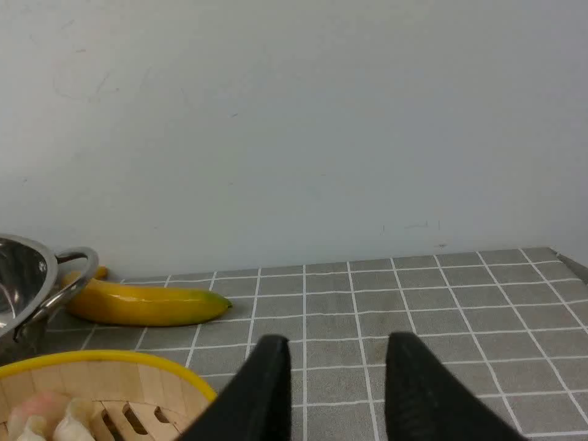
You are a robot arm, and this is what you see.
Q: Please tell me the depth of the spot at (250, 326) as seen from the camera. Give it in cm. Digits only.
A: 49.7
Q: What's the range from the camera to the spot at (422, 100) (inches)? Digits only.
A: 21.2
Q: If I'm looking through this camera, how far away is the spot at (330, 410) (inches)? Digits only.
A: 15.3
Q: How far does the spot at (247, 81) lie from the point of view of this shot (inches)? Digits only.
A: 21.0
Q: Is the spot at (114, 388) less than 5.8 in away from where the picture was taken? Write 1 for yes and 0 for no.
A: 0
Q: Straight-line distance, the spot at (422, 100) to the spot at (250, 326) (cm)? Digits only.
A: 27.1
